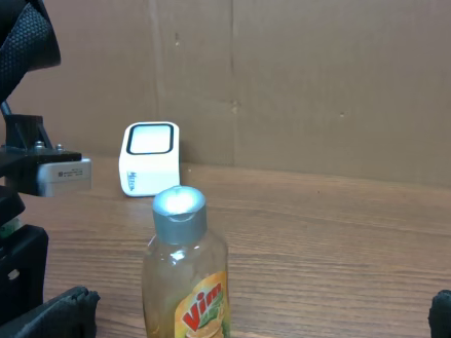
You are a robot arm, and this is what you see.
[INFO] the white barcode scanner near x=149, y=175_width: 8.8 cm
[INFO] farther of the bottle near x=184, y=268 and the white barcode scanner near x=149, y=175: the white barcode scanner
